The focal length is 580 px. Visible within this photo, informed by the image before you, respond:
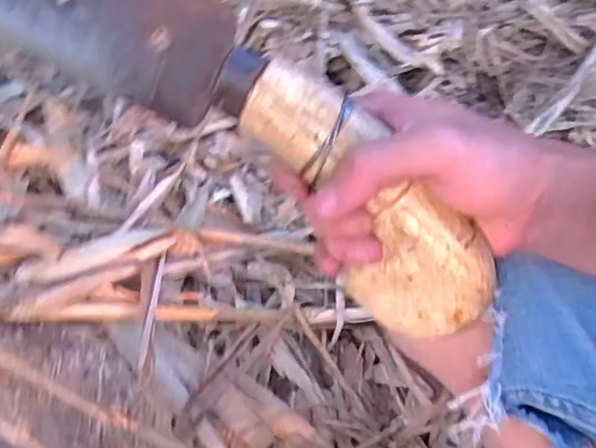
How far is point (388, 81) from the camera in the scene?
74.8 centimetres

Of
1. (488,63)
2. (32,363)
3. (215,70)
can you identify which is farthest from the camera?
(488,63)

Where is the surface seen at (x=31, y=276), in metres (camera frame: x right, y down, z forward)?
(-0.264, 0.052, 0.560)

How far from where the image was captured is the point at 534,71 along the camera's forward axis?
2.581ft

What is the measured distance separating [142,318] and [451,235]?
1.315 feet

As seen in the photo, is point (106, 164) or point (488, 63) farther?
point (488, 63)

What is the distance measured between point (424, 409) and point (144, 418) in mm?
274

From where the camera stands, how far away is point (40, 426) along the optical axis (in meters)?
0.55

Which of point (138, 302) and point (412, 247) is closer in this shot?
point (412, 247)

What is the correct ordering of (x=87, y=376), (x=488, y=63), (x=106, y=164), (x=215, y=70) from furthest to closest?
(x=488, y=63), (x=106, y=164), (x=87, y=376), (x=215, y=70)

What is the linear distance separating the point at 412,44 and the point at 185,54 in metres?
0.57

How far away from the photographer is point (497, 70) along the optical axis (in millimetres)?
803

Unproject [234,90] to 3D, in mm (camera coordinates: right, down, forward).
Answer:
(-30, -62, 264)

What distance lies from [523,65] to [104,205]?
1.884 feet

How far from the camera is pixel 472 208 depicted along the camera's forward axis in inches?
10.36

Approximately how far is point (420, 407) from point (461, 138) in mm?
426

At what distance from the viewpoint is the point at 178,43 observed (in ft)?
0.86

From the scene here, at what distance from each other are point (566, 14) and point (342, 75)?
32.6 centimetres

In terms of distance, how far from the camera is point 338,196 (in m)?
0.25

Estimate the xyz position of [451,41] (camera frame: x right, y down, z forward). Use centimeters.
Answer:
(20.4, -24.5, 78.3)

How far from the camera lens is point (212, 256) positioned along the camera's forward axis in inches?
25.14

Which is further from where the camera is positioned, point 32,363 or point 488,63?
point 488,63

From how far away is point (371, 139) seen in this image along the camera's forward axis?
0.843ft
